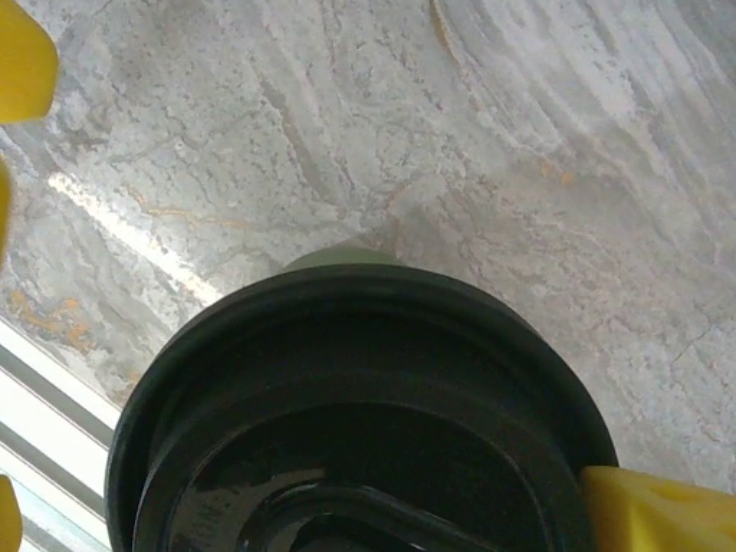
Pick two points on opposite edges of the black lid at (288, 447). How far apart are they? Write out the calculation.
True size: about 8.2 cm
Edges: (112, 447), (611, 447)
Size in the image = 611 - 112 = 499 px
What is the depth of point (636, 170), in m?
0.18
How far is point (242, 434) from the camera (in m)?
0.08
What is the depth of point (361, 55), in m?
0.18
